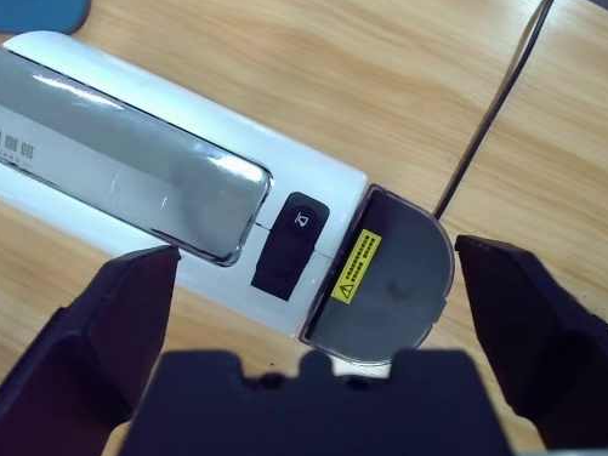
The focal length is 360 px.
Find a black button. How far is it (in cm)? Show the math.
Pixel: (290, 243)
Edges: (269, 292), (310, 197)
Apparent span = √((310 − 269)² + (292 − 197)²) = 103 px
Physical span ≈ 4.7 cm
Distance = focal length × physical span ÷ apparent span = 360 × 4.7 ÷ 103 = 16.4 cm
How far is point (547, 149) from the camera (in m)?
0.374
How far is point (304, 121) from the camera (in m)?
0.380
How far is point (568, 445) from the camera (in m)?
0.074
